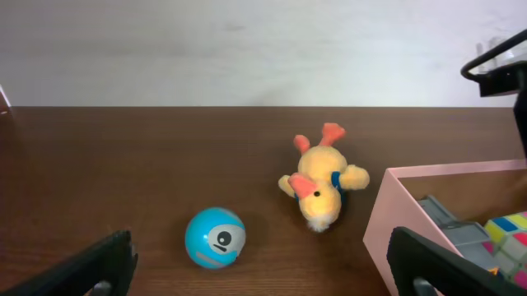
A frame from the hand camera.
State the lateral offset of the blue ball with respect to the gripper tips. Tell me briefly. Roughly 4.4 centimetres left for the blue ball.
Tell me the sideways offset of the yellow plush duck relative to the end effector. Tell me briefly. 7.6 centimetres right or so.
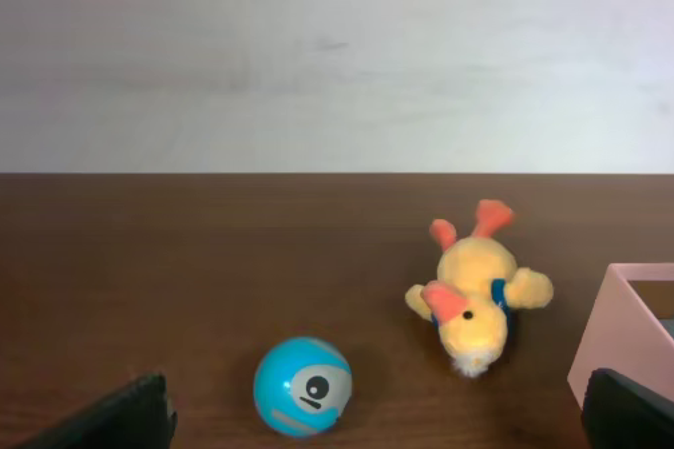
State the lateral offset of the round blue-and-grey toy with respect to the gripper tips. Tell me briefly. Roughly 4.4 centimetres left for the round blue-and-grey toy.
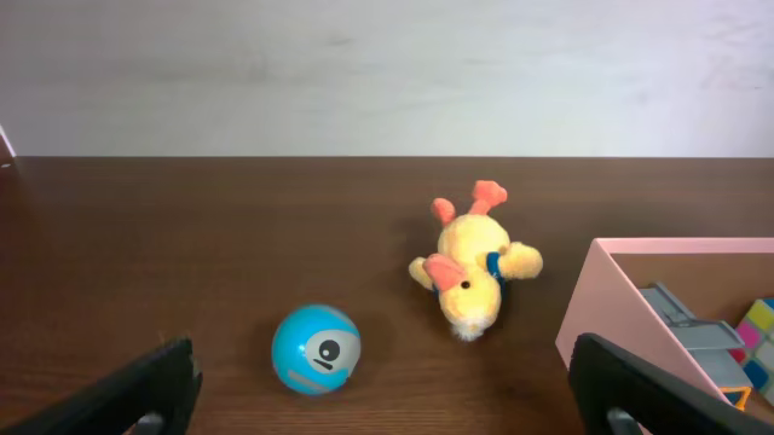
State the lateral offset of the blue ball with respect to the gripper tips. Tell me briefly. Roughly 4.4 centimetres left for the blue ball.
